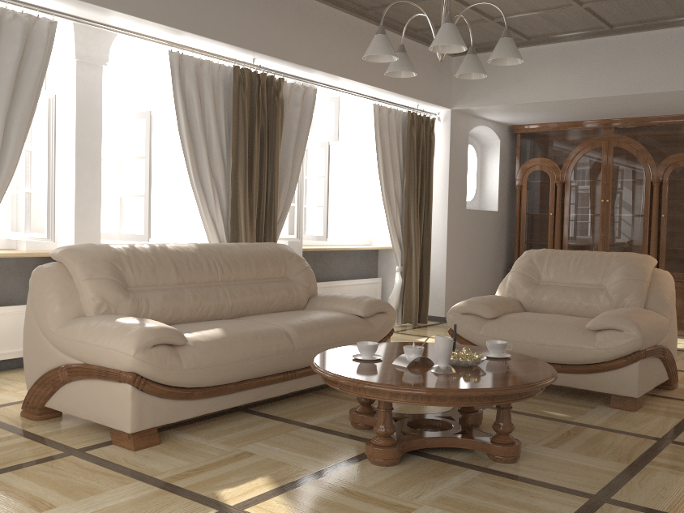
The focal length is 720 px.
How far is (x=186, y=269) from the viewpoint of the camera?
420 cm

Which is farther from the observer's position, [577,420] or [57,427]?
[577,420]

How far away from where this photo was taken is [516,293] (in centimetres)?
512

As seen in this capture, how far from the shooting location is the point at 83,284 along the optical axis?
3.69 metres

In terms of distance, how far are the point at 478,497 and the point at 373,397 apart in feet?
1.90

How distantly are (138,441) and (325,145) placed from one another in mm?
3910

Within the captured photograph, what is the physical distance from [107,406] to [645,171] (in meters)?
6.49

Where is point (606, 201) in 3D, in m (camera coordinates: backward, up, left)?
(-8.08, 0.63, -3.00)

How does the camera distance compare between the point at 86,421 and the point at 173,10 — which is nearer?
the point at 86,421

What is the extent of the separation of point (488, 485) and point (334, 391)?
5.61 ft

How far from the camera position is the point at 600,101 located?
22.8ft

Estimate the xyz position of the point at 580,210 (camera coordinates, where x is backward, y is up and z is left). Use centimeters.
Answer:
(-827, 54, -277)

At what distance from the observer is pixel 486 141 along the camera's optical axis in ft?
28.5

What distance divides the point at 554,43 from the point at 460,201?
6.31 feet

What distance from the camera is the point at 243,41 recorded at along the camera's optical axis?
525cm

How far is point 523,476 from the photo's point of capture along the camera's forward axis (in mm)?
3007

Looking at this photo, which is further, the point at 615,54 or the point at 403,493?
the point at 615,54

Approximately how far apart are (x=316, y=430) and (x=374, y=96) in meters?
4.25

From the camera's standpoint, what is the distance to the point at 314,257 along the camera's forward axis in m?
7.39

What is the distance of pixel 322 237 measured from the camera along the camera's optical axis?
6667 mm

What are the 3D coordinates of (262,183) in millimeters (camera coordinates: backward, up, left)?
(-5641, 571, 617)

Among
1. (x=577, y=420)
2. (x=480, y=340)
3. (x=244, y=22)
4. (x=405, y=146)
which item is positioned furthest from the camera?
(x=405, y=146)

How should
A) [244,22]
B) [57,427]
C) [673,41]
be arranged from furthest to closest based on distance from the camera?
[673,41], [244,22], [57,427]
